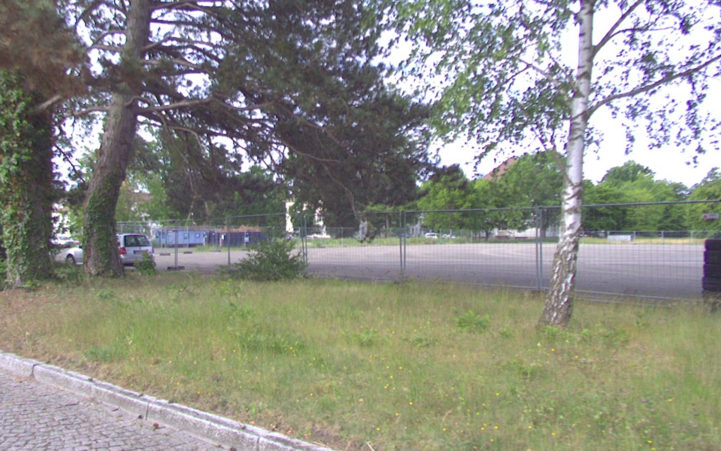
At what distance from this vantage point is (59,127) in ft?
35.3

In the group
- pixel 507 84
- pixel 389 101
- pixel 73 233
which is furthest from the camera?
pixel 73 233

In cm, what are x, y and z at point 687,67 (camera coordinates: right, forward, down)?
(461, 864, -220)

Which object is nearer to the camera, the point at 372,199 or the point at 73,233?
the point at 372,199

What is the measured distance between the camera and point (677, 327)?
684 centimetres

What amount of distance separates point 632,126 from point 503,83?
5.60ft

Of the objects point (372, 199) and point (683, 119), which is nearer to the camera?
point (683, 119)

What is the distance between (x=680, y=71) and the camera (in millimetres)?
7645

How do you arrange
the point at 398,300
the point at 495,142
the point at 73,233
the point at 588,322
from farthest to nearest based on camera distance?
the point at 73,233 > the point at 398,300 > the point at 495,142 > the point at 588,322

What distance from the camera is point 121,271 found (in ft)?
42.1

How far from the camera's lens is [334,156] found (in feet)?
42.5

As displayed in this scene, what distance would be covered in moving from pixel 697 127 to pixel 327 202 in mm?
7634

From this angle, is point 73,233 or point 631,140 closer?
point 631,140

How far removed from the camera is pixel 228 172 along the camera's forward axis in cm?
1960

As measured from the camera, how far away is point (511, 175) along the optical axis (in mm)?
8843

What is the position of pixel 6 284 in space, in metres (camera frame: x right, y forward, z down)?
(-6.99, 10.19, 1.15)

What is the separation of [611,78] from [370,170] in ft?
17.2

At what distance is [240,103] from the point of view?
11.3 meters

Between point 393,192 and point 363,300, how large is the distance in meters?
4.34

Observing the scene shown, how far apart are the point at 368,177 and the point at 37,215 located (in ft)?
23.3

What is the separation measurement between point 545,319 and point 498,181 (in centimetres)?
234

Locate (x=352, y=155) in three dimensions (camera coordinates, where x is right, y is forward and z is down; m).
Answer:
(-0.20, 12.27, -1.50)

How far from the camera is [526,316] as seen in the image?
8.25 metres
